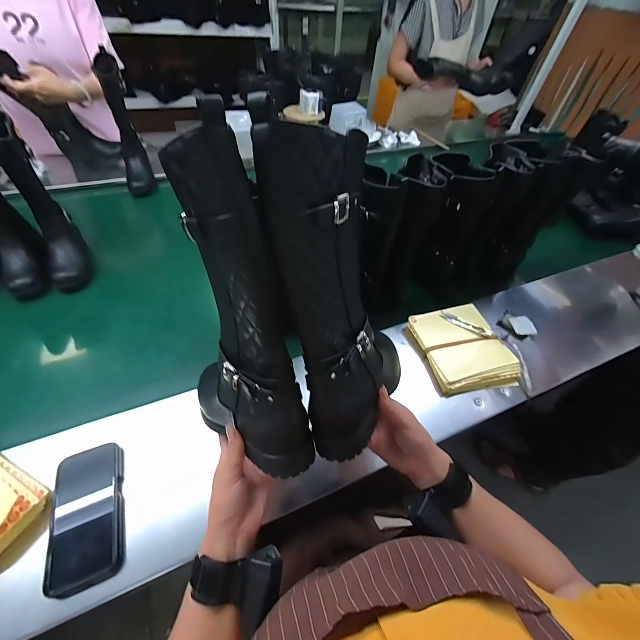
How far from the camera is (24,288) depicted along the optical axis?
65.1 centimetres

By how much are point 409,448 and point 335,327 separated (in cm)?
18.8

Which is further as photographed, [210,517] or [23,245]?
[23,245]

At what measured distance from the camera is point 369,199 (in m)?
0.525

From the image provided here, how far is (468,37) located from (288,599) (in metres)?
1.960

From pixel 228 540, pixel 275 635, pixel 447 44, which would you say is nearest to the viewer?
pixel 275 635

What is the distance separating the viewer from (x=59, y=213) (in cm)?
69.1

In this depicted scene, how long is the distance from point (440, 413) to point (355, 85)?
5.313 feet

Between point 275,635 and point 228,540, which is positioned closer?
point 275,635

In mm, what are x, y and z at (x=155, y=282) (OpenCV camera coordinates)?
(-439, -101, 798)

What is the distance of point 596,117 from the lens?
0.843 m

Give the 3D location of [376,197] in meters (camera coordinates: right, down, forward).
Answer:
(0.097, -0.212, 0.514)

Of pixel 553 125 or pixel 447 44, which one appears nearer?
pixel 447 44

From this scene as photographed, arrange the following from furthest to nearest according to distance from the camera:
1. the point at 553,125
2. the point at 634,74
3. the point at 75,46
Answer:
1. the point at 553,125
2. the point at 634,74
3. the point at 75,46

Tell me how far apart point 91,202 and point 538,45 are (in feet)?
7.951

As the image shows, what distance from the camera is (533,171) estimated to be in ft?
1.853

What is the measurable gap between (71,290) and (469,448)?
4.856 feet

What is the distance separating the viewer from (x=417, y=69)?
3.963ft

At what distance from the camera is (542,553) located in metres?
0.350

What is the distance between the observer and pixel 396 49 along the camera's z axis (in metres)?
1.355

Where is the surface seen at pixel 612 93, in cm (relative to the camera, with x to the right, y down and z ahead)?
(119.1, -91.9, 121.2)

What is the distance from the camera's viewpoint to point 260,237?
231mm

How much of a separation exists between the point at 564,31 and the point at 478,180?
4.254 feet
